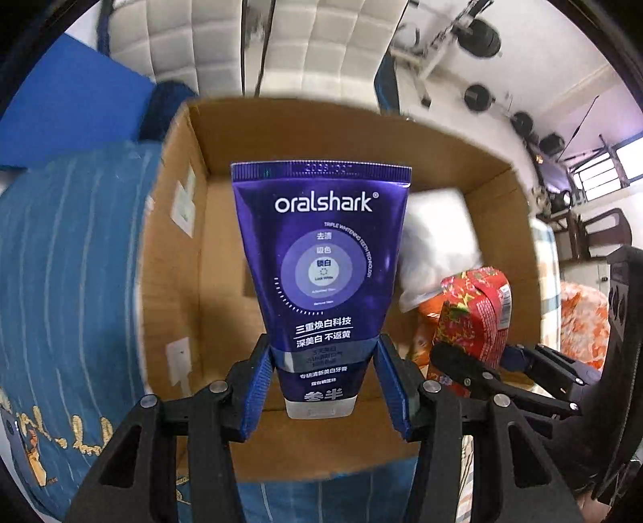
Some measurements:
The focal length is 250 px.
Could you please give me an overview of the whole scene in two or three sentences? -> A wide-angle view looks down at a gripper holding a purple tube over an open cardboard box that contains a red packet and a whitish plastic-like item. Striped blue fabric with a cartoon figure and yellow lettering lies around the box. In the background there are pale cushioned panels, barbell-style weights, a dark wooden chair and a bright window.
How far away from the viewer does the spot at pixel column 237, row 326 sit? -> Roughly 22.4 centimeters.
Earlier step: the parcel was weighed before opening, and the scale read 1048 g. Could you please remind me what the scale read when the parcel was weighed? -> It read 1048 g.
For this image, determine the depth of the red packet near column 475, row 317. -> The red packet near column 475, row 317 sits about 14.4 centimeters away.
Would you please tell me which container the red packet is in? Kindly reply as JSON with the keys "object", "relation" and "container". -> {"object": "red packet", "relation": "in", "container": "cardboard box"}
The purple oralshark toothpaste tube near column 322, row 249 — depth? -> About 8.4 centimeters.
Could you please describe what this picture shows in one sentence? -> A gripper with blue-padded black jaws holds a purple oralshark tube above an open cardboard box in a furnished room.
